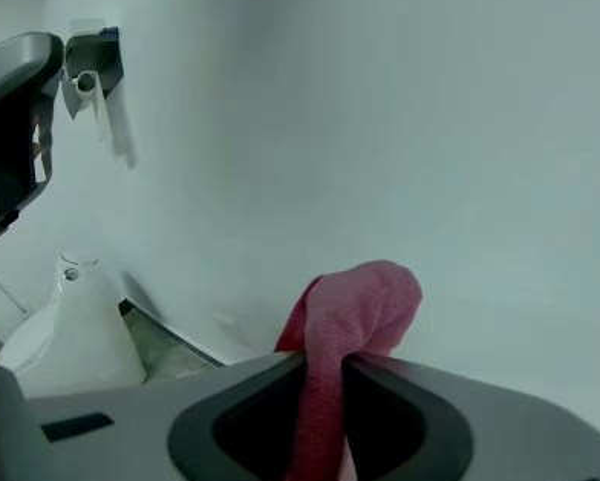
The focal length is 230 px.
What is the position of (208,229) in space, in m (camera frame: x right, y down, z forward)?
(-0.168, -0.021, 0.418)

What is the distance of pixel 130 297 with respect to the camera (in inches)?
49.92

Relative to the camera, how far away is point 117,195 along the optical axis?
2.042ft

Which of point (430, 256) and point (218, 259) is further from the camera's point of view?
point (218, 259)

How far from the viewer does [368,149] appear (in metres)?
0.208

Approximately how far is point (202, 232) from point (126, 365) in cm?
81.5

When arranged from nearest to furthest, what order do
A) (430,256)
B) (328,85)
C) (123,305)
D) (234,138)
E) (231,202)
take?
(328,85), (430,256), (234,138), (231,202), (123,305)

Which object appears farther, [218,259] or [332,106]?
[218,259]

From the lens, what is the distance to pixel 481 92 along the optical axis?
13.3 centimetres

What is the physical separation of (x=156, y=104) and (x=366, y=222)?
40.3 centimetres

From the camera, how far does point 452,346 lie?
0.844ft

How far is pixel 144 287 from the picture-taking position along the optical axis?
2.997 feet

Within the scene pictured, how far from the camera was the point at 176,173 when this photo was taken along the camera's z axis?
395 mm

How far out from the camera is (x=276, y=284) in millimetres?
385

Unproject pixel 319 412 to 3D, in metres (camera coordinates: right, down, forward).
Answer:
(0.006, 0.071, 0.082)

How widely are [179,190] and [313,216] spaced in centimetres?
28.5

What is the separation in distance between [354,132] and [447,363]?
13.21 inches

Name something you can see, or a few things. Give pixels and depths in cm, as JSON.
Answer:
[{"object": "red cloth", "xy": [346, 304], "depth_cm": 10.3}]
